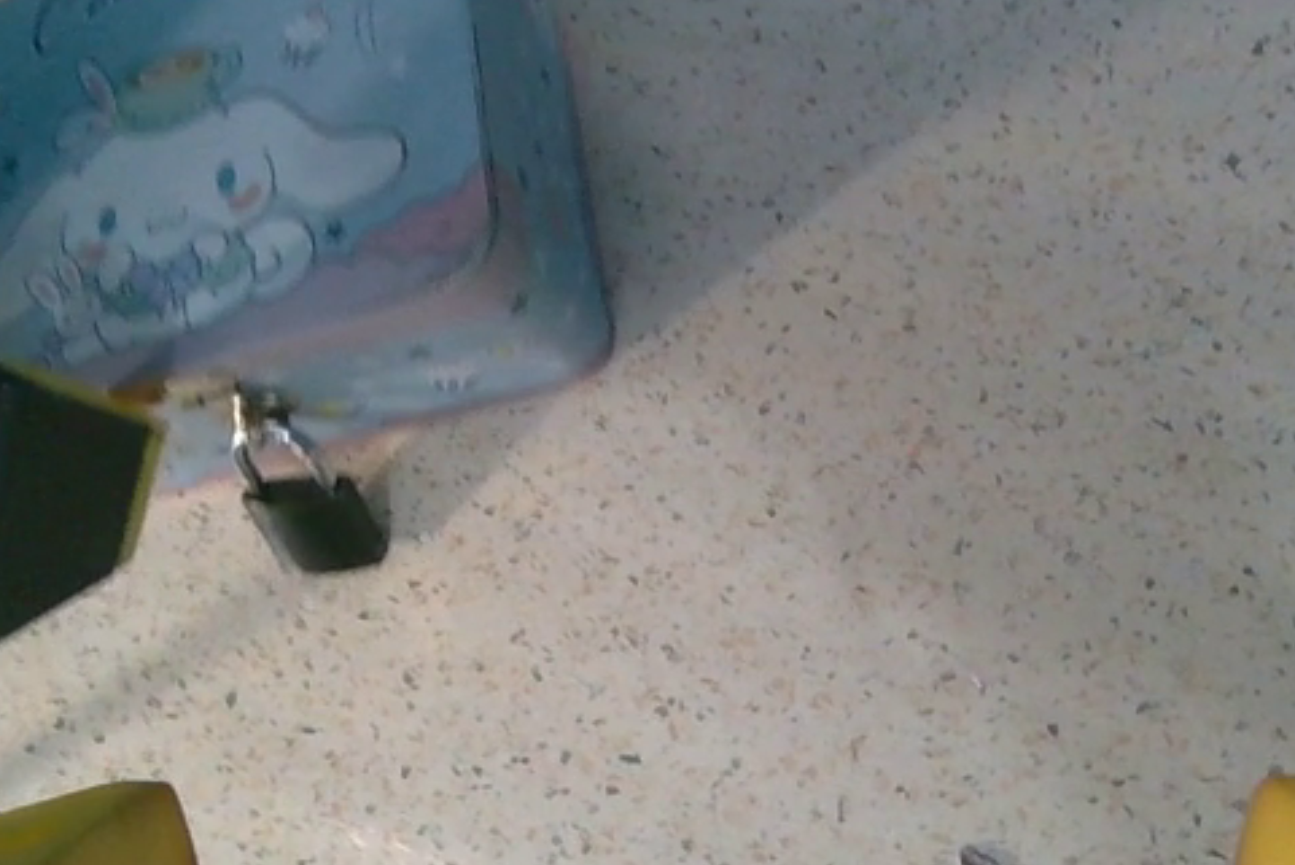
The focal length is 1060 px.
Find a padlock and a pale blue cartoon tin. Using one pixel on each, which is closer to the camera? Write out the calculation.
Padlock: at (310, 516), depth ≈ 27.7 cm
Pale blue cartoon tin: at (265, 149), depth ≈ 24.6 cm
Depths: 24.6 < 27.7
Closer: pale blue cartoon tin
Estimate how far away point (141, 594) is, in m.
0.322
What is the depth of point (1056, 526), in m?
0.250
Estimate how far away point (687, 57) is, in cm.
30.7
